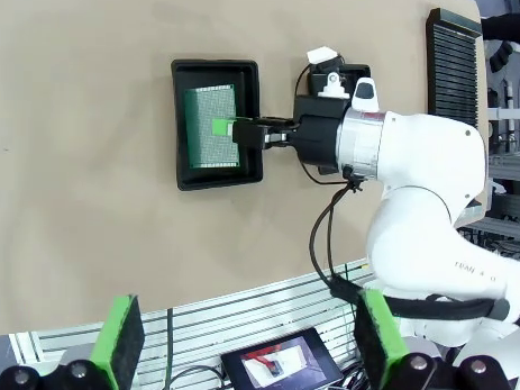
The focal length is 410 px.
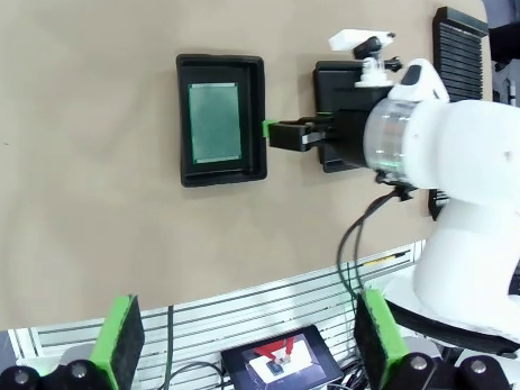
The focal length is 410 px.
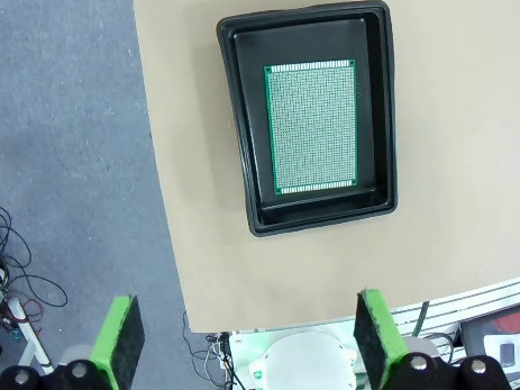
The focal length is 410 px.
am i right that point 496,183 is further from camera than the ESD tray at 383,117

Yes.

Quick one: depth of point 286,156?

364 mm.

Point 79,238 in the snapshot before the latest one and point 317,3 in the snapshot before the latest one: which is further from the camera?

Point 317,3 in the snapshot before the latest one.

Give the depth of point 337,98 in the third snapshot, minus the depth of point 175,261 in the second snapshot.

-269 mm.

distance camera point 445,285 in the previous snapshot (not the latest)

357 mm.

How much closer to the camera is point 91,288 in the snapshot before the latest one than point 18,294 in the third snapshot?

899 mm.

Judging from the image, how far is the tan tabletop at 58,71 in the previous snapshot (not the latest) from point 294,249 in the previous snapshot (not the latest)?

486 mm.

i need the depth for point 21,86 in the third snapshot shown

1114 mm.

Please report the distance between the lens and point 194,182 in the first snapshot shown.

600 mm.

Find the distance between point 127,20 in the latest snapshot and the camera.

1067 mm.

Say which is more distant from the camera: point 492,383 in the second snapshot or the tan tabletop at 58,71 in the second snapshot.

The tan tabletop at 58,71 in the second snapshot.

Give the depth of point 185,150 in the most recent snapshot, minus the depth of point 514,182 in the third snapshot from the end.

-1642 mm.

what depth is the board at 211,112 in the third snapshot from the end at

613 mm.

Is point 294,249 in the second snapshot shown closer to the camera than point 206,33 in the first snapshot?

No.

